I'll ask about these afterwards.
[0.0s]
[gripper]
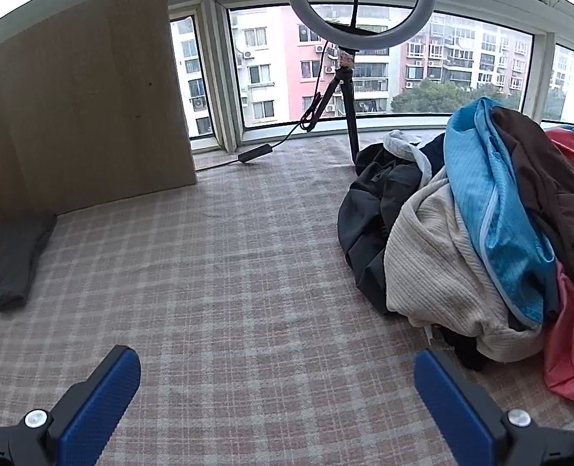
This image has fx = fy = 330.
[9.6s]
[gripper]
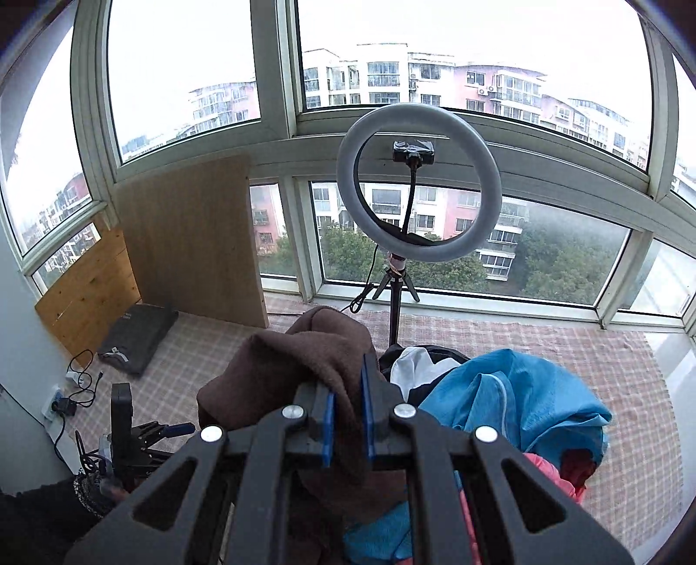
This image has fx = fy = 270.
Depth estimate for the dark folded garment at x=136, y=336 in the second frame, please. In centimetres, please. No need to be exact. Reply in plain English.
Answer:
About 61 cm.
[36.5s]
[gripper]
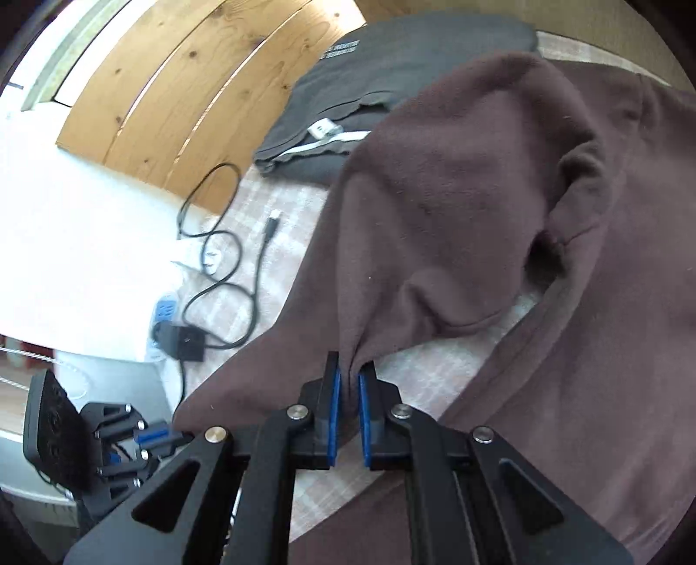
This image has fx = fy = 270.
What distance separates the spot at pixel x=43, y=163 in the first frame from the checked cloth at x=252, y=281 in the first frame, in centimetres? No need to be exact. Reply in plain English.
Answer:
Around 52 cm.
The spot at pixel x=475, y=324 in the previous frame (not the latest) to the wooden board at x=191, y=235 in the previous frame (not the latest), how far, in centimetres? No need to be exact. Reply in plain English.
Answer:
75 cm
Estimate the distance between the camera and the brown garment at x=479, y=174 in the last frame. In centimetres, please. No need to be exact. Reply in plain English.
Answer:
It's roughly 10 cm from the lens.
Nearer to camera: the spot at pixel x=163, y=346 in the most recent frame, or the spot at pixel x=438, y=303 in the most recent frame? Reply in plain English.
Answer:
The spot at pixel x=438, y=303 in the most recent frame is nearer.
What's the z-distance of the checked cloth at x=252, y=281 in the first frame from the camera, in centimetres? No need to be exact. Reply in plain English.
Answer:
That's 42 cm.
